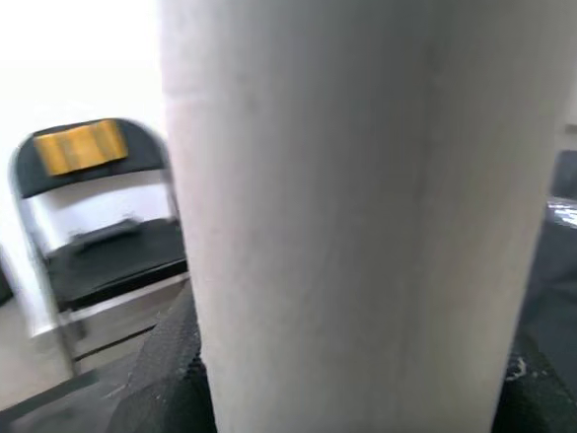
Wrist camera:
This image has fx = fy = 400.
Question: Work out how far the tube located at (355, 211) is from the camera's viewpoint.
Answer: 1.9 in from the camera.

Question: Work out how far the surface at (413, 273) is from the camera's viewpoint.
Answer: 2.0 in from the camera.

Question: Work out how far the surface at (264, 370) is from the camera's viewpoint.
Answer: 2.4 in from the camera.

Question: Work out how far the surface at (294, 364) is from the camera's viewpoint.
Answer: 2.3 in from the camera.

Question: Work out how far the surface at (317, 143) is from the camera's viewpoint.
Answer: 1.8 in from the camera.

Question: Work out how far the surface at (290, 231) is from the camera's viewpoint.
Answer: 2.0 in from the camera.

